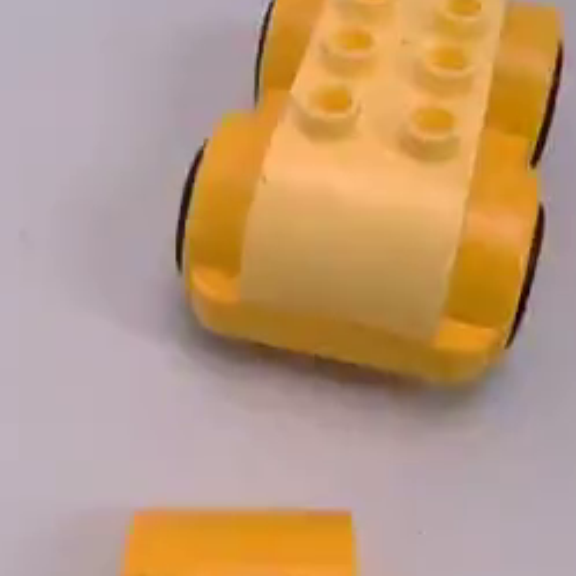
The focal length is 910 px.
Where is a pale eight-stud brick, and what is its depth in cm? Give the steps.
Position in the image: (375, 181)
Edges: (290, 108), (477, 149)
Size in the image = √((477 - 290)² + (149 - 108)²) = 191 px
True size ≈ 3.1 cm
Depth = focal length · true size / size in the image = 910 · 3.1 / 191 = 14.8 cm
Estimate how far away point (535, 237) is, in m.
0.152
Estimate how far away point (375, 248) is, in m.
0.139
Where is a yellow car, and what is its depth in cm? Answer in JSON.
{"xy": [350, 246], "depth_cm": 13.9}
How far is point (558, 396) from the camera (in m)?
0.167
